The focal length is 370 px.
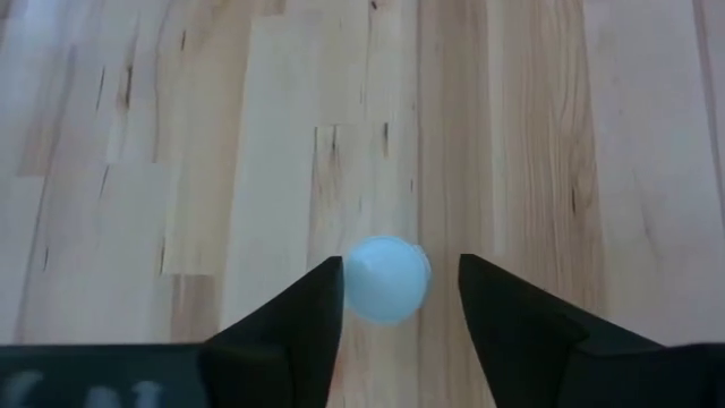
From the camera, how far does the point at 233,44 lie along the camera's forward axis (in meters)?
0.214

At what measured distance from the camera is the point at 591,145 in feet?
0.529

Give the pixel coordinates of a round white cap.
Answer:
[385, 281]

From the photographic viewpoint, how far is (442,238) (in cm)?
16.8

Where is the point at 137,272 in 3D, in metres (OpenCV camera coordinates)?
(-0.125, 0.035, 0.199)

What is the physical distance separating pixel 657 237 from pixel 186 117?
241 millimetres

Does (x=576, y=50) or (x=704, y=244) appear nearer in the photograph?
(x=704, y=244)

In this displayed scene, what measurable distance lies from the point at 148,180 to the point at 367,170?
12.8 cm

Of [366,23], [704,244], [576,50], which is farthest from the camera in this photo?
[366,23]

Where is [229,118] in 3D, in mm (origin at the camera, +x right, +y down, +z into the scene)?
(-76, -50, 205)

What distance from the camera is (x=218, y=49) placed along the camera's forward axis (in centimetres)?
21.6

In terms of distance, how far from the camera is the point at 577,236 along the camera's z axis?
0.156m

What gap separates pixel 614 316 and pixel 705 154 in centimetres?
7.8

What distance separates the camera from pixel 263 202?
0.191 meters

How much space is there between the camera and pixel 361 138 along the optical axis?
0.185 meters

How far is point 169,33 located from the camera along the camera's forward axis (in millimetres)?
226

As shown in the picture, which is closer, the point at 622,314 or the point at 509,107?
the point at 622,314

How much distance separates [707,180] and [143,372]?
20.0 centimetres
